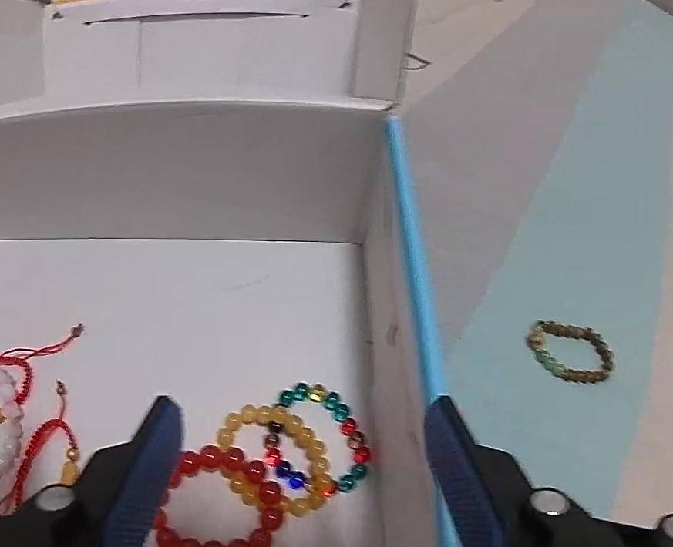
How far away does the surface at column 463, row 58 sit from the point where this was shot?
That's 55.8cm.
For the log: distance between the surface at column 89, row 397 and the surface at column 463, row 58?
I get 56.5cm.
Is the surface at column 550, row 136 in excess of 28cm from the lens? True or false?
true
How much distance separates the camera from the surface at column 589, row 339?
About 31.6cm from the camera.
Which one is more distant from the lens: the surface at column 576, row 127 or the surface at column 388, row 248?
That would be the surface at column 576, row 127.
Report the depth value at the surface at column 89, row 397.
Somewhere near 26.4cm.
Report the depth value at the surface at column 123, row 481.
About 7.7cm from the camera.
